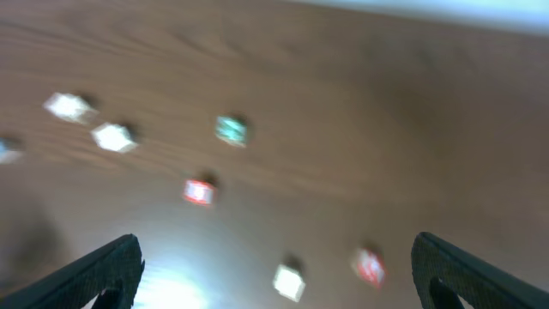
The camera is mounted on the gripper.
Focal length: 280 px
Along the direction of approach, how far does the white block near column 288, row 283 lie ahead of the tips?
8.3 inches

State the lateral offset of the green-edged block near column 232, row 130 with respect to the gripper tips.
2.5 inches to the left

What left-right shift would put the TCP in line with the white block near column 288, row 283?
0.9 inches to the right

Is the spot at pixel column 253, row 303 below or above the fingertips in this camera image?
below

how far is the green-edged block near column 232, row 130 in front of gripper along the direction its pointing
13.0 inches

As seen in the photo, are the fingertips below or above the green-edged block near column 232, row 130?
below

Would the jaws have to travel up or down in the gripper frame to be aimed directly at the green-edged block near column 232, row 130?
down

